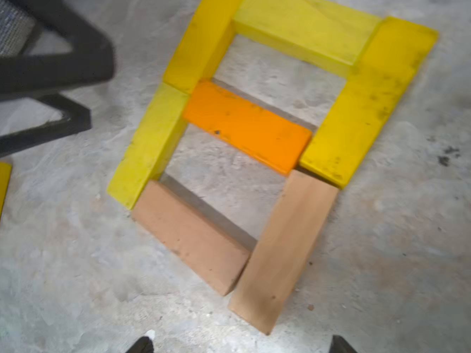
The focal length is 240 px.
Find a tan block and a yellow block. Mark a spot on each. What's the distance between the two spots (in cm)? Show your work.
Tan block: at (283, 251), depth ≈ 14.4 cm
Yellow block: at (364, 107), depth ≈ 13.8 cm
Offset in the image plane ≈ 9.2 cm
Depth offset = 14.4 − 13.8 = 0.6 cm
Distance = √(offset in the image plane² + depth offset²) = √(9.2² + 0.6²) = 9.2 cm
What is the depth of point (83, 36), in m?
0.096
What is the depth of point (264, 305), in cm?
14.3
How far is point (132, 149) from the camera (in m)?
0.185
